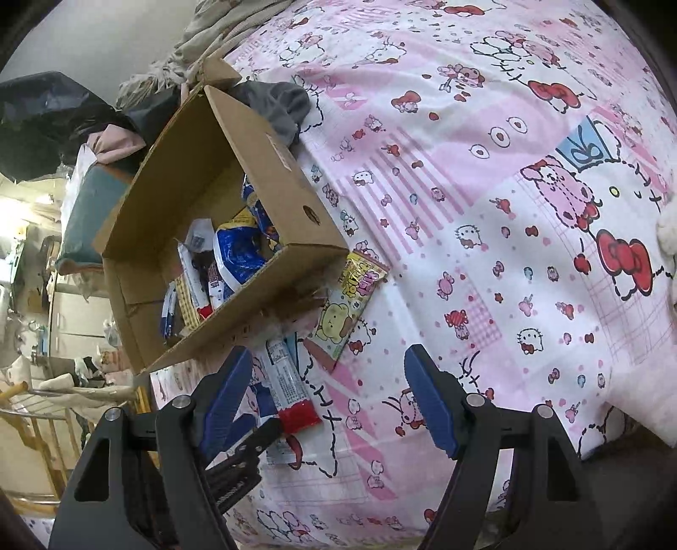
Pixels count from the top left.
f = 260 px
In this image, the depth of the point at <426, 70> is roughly 7.1 in.
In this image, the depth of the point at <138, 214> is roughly 10.1 in.
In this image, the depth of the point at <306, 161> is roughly 10.2 in.
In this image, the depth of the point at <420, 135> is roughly 7.3 in.
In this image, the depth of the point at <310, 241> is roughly 6.3 in.
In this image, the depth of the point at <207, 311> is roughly 9.7 in.
